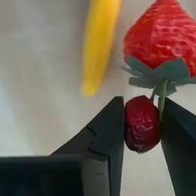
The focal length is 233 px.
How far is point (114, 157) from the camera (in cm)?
6.2
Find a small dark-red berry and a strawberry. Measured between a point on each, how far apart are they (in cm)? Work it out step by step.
Small dark-red berry: pixel (141, 124), depth ≈ 8.9 cm
Strawberry: pixel (162, 36), depth ≈ 8.3 cm
Offset in the image plane ≈ 3.4 cm
Depth offset = 8.9 - 8.3 = 0.6 cm
Total distance = √(offset in the image plane² + depth offset²) = √(3.4² + 0.6²) = 3.5 cm
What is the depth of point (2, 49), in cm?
12.8
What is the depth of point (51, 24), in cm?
12.4
